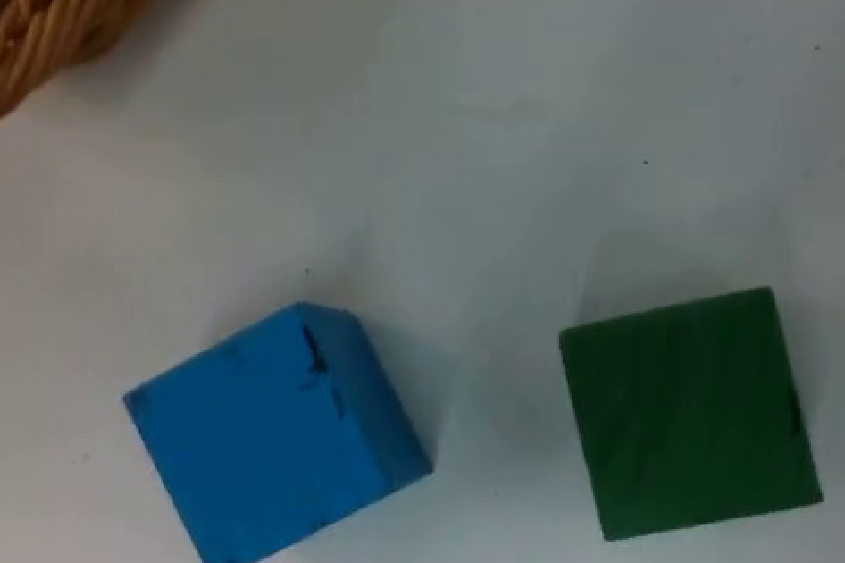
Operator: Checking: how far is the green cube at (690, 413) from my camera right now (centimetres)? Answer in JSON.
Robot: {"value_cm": 23.9}
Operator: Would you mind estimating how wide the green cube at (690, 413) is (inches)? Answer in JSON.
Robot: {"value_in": 1.9}
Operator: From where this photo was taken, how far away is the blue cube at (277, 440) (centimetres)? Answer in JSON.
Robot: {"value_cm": 25.3}
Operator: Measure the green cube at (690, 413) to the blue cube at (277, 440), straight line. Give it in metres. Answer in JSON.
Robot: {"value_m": 0.095}
